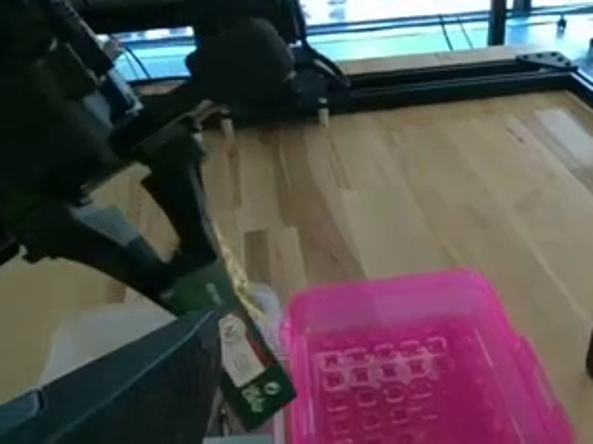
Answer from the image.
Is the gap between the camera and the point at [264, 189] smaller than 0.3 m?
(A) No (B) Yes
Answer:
A
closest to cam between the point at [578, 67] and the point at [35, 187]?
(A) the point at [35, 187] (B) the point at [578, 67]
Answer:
A
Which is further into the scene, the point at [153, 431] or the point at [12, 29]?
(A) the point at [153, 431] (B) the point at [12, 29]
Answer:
B
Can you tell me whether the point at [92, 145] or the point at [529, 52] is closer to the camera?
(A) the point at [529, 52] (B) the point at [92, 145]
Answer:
B
